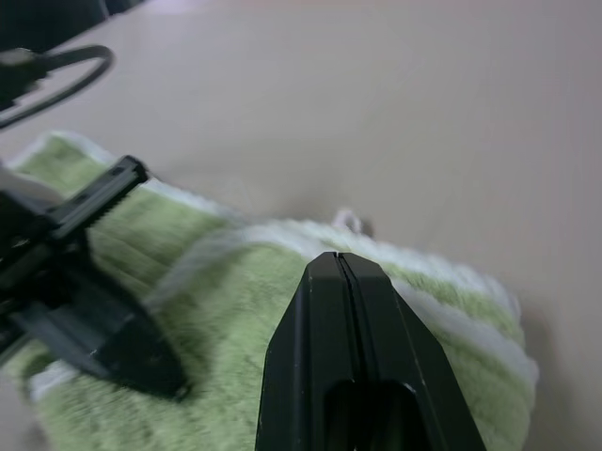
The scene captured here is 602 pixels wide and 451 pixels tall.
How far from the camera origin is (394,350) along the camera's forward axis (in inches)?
2.45

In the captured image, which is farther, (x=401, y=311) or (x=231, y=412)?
(x=231, y=412)

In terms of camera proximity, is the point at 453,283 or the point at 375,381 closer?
the point at 375,381

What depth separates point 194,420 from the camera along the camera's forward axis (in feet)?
0.379

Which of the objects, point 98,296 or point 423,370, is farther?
point 98,296

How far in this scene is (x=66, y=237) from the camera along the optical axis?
5.62 inches

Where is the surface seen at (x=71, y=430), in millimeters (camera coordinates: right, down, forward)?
(-70, 64, 115)

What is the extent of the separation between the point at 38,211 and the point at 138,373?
75 millimetres

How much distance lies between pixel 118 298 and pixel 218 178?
12.1 cm

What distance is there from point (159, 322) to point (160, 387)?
31 mm

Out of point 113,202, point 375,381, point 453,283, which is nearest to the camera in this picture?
point 375,381

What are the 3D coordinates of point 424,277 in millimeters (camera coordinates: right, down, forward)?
(41, 16, 116)

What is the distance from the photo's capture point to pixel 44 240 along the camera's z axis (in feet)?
0.456

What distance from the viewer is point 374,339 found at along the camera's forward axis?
63 millimetres

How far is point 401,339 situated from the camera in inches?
2.52

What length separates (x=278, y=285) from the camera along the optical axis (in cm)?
13.1

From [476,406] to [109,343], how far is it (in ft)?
0.354

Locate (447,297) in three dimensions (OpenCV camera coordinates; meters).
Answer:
(0.045, 0.021, 0.110)

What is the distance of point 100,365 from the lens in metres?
0.116

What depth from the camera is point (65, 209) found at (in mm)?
150

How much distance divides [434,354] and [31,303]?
140 millimetres

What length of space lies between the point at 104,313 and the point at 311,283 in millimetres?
89

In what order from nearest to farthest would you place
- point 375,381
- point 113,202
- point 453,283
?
point 375,381 < point 453,283 < point 113,202
